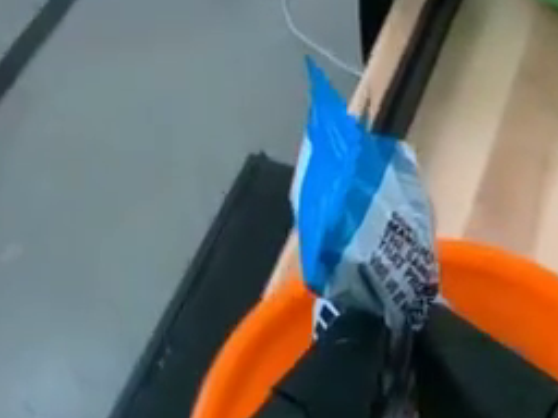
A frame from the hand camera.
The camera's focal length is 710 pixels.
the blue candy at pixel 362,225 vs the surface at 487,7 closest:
blue candy at pixel 362,225
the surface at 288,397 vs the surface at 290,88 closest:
surface at 288,397
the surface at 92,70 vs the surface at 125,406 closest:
surface at 125,406
